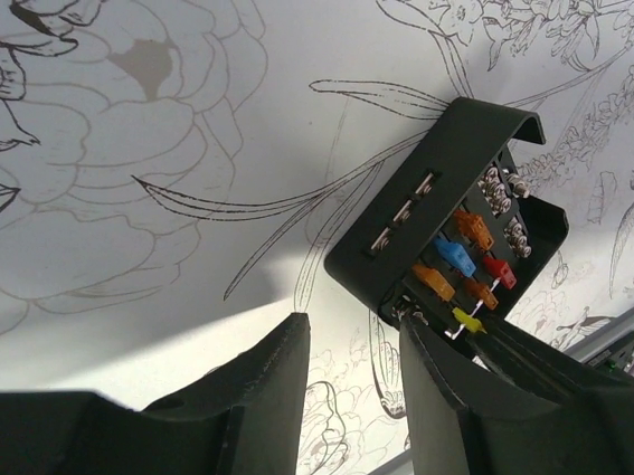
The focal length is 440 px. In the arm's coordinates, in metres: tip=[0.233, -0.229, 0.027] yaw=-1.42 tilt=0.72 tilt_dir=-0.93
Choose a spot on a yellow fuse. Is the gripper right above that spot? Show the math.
Yellow fuse: at (426, 274)
Where the gripper would land: (304, 291)
Offset right in the image ≈ 0.033 m
Offset up in the image ≈ 0.010 m
Image right, in the arm's axes = (cos(yaw), sin(yaw)) = (cos(-1.42), sin(-1.42)) = (0.150, -0.989)
Image up, in the arm's axes = (-sin(yaw), cos(yaw)) = (0.989, 0.150)
Move = offset right · image right + offset up · image up = 0.033 · (0.150, -0.989) + 0.010 · (0.989, 0.150) = (0.015, -0.031) m
Goal = tip + move = (0.233, -0.229) + (0.015, -0.031) = (0.248, -0.260) m
Length of the move = √(0.015² + (-0.031)²) = 0.034 m
Lined up (within 0.02 m)? 0.034 ≥ 0.02, so no
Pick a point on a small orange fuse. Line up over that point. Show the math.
Small orange fuse: at (478, 290)
Where the gripper would land: (304, 291)
Offset right in the image ≈ 0.062 m
Offset up in the image ≈ -0.006 m
Image right, in the arm's axes = (cos(yaw), sin(yaw)) = (cos(-1.42), sin(-1.42)) = (0.150, -0.989)
Image up, in the arm's axes = (-sin(yaw), cos(yaw)) = (0.989, 0.150)
Move = offset right · image right + offset up · image up = 0.062 · (0.150, -0.989) + (-0.006) · (0.989, 0.150) = (0.003, -0.062) m
Goal = tip + move = (0.233, -0.229) + (0.003, -0.062) = (0.236, -0.291) m
Length of the move = √(0.003² + (-0.062)²) = 0.062 m
Lined up to begin with (within 0.02 m)? 0.062 ≥ 0.02, so no
